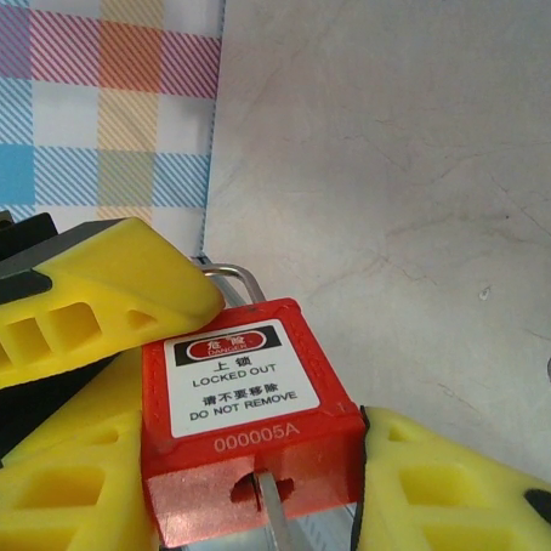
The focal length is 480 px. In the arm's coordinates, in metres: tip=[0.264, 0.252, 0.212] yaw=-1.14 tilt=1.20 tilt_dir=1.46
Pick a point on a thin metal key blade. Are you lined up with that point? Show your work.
Thin metal key blade: at (272, 512)
Where the gripper would land, going straight down: right of the image
Gap right in the image ≈ 0.015 m, after correcting for the viewing angle (in raw pixels, the point is left of the landing spot)
Gap up in the image ≈ -0.007 m
Image right, in the arm's axes = (cos(yaw), sin(yaw)) = (cos(-1.14), sin(-1.14)) = (0.418, -0.909)
Image up, in the arm's axes = (-sin(yaw), cos(yaw)) = (0.909, 0.418)
Move = gap right × image right + gap up × image up = 0.015 × (0.418, -0.909) + (-0.007) × (0.909, 0.418) = (0.000, -0.017) m
Target = tip + move = (0.264, 0.252) + (0.000, -0.017) = (0.264, 0.235) m
Length of the move = √(0.000² + (-0.017)²) = 0.017 m
Lined up (within 0.02 m)? 0.017 < 0.02, so yes
